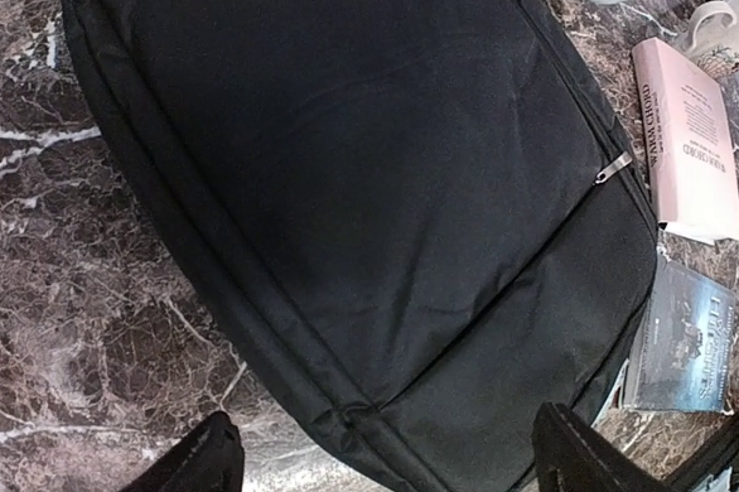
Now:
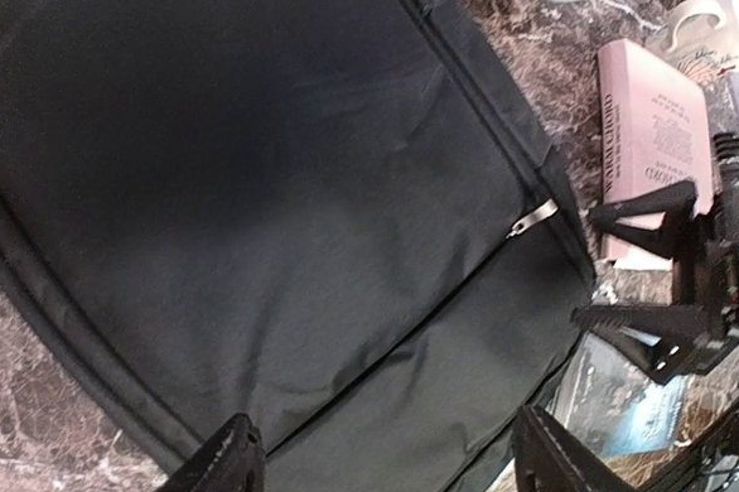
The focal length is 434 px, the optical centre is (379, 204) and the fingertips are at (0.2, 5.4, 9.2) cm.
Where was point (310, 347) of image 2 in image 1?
[458, 264]
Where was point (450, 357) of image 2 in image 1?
[561, 287]
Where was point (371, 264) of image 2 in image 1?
[506, 187]
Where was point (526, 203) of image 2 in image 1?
[603, 158]
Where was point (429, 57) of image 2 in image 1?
[528, 29]
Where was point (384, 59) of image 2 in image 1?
[497, 25]
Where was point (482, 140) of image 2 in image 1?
[570, 102]
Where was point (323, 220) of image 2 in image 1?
[470, 142]
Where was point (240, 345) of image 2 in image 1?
[399, 257]
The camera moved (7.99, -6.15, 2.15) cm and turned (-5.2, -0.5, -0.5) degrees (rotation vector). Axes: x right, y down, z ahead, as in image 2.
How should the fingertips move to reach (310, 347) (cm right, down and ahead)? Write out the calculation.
Match in image 1: (458, 264)
Lens distortion: small
With the camera's turn undone = (458, 264) rotated by (5.2, 0.5, 0.5) degrees = (461, 225)
Shift in x = 461 - 310 = 151 px
Pixels from centre = 461 - 379 = 82 px
Depth = (focal length * move right - pixels from centre * move ahead) / shift = (434 * 7.99 - 82 * 2.15) / 151 = (3467.66 - 176.3) / 151 = 3291.36 / 151 = 21.8 cm
Right of the camera: about -3.6 cm
Down from the camera: about 7.5 cm
Offset = (right, down, depth) - fingertips = (-3.6, 7.5, 21.8) - (0.2, 5.4, 9.2) = (-3.8, 2.1, 12.6) cm
Is that point where the fingertips would close? no
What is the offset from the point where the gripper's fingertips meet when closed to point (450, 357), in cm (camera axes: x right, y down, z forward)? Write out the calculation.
Match in image 1: (561, 287)
Lens distortion: too large to triangulate
Depth by eye: about 24.8 cm
Right of the camera: about 4.3 cm
Down from the camera: about 9.2 cm
Offset = (right, down, depth) - fingertips = (4.3, 9.2, 24.8) - (0.2, 5.4, 9.2) = (4.1, 3.8, 15.6) cm
Is that point where the fingertips would close? no
